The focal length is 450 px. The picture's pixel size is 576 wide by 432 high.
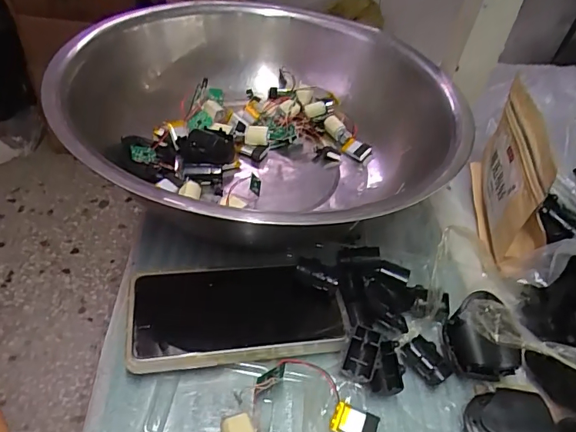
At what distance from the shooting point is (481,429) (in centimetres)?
30.8

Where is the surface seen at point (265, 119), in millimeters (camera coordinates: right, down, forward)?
(-26, -111, 515)

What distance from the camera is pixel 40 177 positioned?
149.6cm

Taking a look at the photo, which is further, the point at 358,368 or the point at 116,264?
the point at 116,264

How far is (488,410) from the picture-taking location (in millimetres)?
317

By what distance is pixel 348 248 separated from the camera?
419 mm

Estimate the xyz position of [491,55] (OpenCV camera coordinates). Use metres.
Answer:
(0.197, -0.156, 0.436)

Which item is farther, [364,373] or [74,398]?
[74,398]

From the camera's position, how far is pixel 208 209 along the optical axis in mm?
288

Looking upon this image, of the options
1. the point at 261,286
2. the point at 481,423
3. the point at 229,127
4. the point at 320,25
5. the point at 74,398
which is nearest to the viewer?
the point at 481,423

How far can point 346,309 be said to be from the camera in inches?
14.23

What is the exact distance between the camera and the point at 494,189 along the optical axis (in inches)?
17.56

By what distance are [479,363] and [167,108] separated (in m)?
0.415

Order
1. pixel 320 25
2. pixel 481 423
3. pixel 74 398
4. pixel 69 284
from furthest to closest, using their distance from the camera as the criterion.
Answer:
pixel 69 284
pixel 74 398
pixel 320 25
pixel 481 423

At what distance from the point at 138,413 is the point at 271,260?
15.2 cm

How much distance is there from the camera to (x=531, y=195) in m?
0.369

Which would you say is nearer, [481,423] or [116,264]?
[481,423]

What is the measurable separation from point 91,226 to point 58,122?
3.676 ft

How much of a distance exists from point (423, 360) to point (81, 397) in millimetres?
916

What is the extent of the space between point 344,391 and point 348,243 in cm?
14.6

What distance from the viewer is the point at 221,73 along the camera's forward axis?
0.562 meters

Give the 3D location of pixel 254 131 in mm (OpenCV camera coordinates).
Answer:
(-37, -94, 498)

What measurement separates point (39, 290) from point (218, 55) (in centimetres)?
93.7
